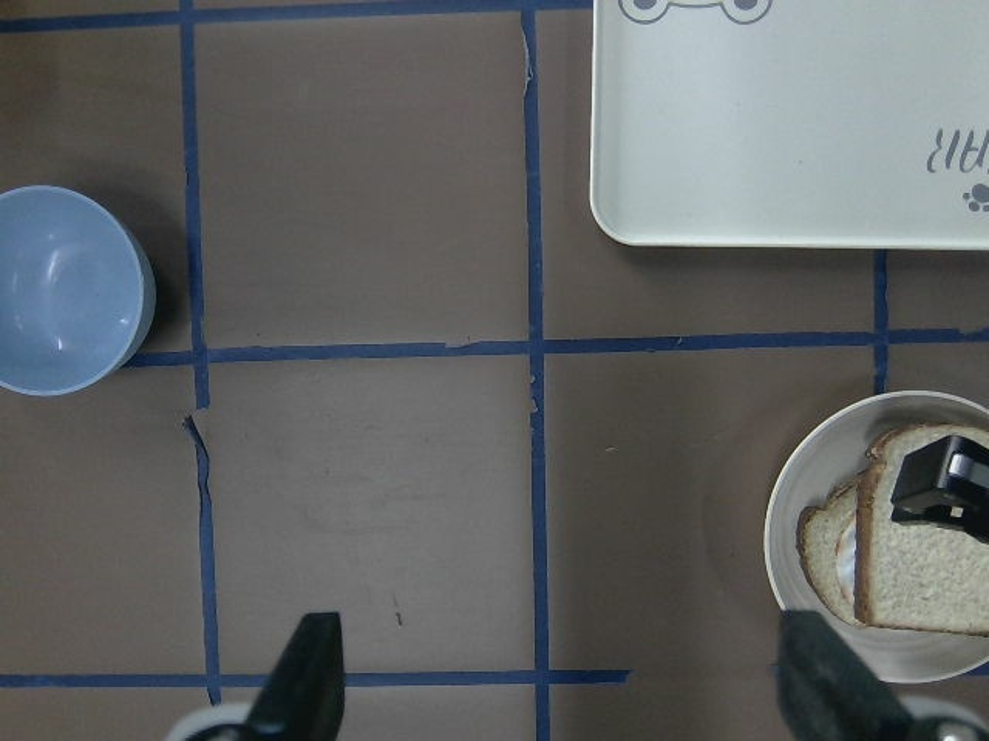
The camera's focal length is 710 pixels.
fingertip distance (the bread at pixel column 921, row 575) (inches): 15.8
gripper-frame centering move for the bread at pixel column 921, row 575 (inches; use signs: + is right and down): (10.2, 4.1)
